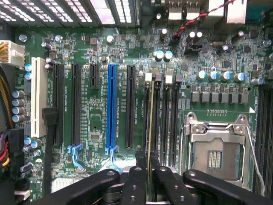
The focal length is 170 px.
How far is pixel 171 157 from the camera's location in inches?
7.38

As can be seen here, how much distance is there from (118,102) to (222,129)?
0.12 meters

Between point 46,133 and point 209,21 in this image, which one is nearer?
point 209,21

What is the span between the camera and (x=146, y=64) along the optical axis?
0.19 m

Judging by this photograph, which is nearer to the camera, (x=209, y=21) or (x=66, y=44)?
(x=209, y=21)

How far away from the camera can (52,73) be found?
0.19 m

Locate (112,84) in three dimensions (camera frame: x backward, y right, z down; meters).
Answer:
(-0.183, -0.026, -0.022)

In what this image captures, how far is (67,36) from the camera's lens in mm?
190

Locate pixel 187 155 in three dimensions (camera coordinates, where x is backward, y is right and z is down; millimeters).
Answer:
(-187, 57, 57)

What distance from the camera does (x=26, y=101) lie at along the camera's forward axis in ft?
0.64

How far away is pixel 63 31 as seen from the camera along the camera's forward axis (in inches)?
7.49

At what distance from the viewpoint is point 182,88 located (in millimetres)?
187

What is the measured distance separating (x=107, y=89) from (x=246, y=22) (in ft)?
0.55

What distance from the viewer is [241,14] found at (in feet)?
0.51

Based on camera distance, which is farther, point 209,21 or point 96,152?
point 96,152

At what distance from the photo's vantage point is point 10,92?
0.613 ft

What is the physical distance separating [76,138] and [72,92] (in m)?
0.05

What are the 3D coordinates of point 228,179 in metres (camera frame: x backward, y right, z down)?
(-0.185, 0.103, 0.084)

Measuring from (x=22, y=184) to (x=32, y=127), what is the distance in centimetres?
7.5

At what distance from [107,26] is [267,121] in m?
0.21

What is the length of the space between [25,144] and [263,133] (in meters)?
0.27
